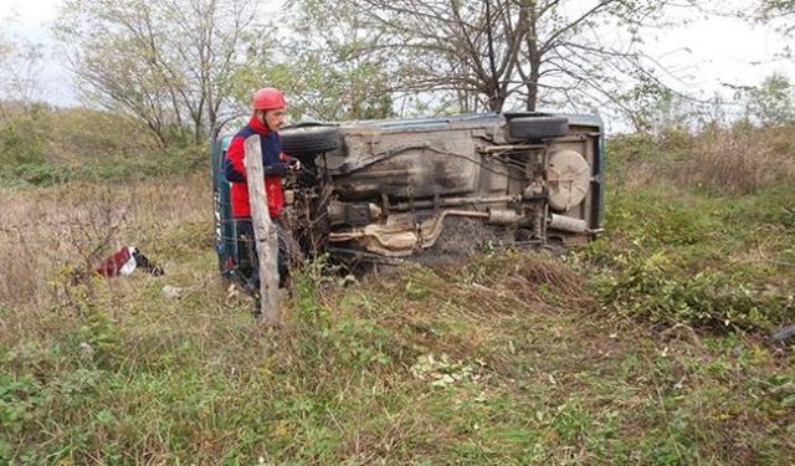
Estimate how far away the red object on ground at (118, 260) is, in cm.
602.9
